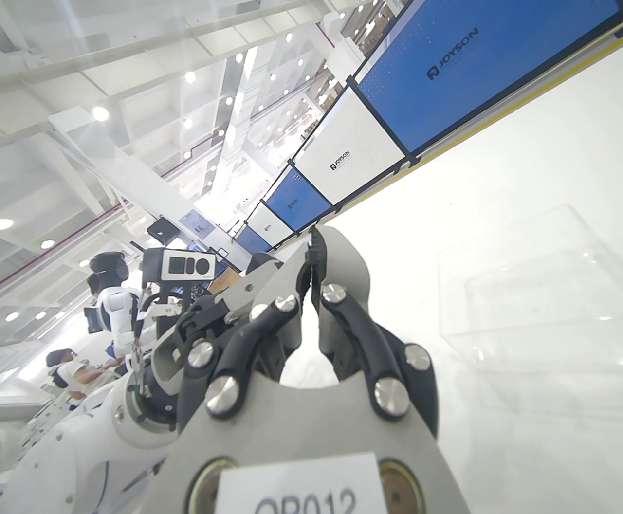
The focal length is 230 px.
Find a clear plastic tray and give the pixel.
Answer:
[531,291]

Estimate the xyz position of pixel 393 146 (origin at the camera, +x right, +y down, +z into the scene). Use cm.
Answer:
(81.8, -104.2, 231.2)

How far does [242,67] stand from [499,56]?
6607 mm

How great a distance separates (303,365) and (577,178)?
38.2cm

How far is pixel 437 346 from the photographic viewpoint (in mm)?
197

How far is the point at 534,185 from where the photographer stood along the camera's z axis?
24.5 cm

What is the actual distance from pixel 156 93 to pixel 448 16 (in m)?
6.066

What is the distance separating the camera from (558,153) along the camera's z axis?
0.249m

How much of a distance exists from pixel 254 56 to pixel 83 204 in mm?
5966

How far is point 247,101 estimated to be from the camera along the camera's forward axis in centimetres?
650.6

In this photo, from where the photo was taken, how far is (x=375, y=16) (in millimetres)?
7038

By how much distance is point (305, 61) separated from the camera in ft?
22.708

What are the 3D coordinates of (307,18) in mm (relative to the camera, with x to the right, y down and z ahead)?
(-238, -6298, 6059)

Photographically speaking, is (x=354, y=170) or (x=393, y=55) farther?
(x=354, y=170)

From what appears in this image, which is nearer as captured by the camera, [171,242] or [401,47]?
[401,47]

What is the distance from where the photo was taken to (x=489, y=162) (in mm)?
333

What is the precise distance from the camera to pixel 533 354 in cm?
14.5

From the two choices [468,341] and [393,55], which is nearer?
[468,341]
